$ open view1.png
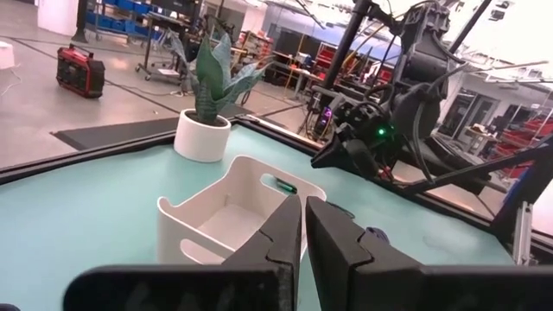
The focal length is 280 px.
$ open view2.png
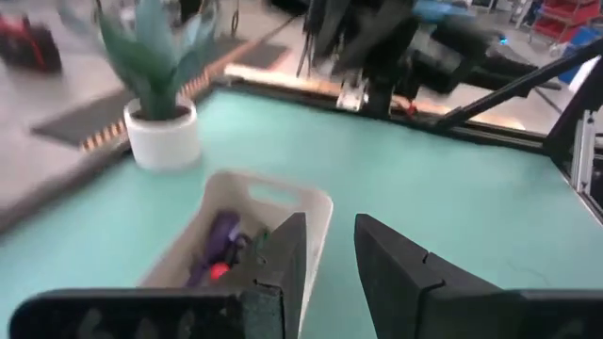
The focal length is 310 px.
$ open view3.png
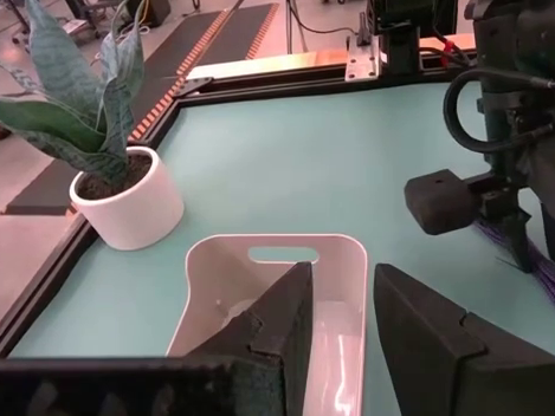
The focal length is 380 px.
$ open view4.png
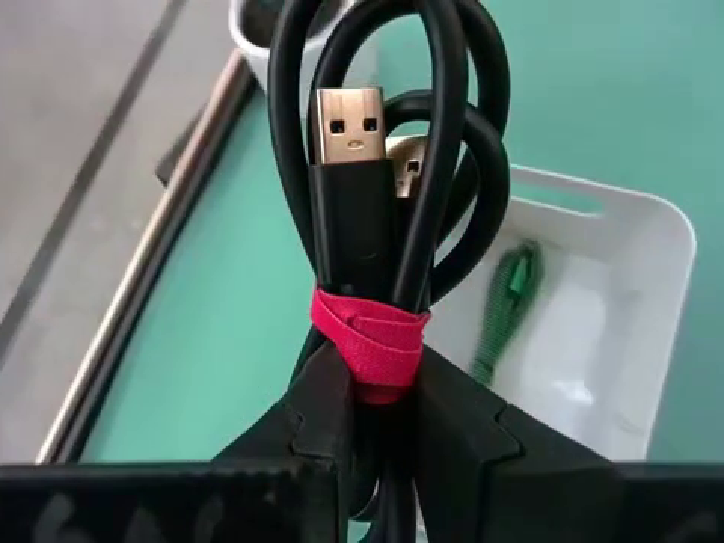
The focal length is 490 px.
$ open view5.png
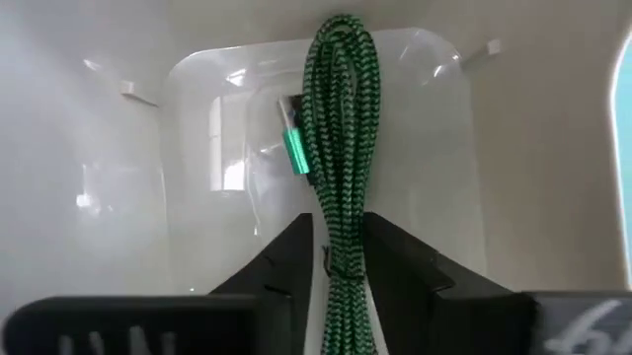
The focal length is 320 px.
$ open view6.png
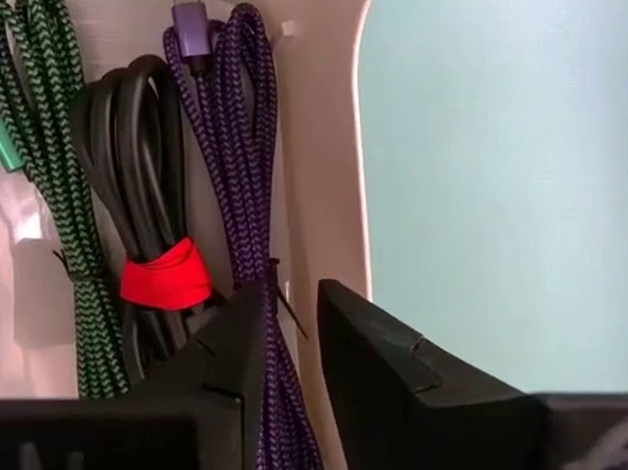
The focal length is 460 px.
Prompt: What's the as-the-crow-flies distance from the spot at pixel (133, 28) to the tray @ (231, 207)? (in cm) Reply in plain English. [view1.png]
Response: That's roughly 449.9 centimetres.

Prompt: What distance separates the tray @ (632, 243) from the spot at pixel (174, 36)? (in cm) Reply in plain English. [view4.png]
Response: About 194.9 centimetres.

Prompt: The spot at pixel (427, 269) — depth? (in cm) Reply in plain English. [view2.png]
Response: 6.6 centimetres, roughly.

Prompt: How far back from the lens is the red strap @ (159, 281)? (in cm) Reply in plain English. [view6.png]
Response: About 13.2 centimetres from the camera.

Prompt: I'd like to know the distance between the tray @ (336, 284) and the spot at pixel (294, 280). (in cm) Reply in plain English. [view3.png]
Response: Around 24.6 centimetres.

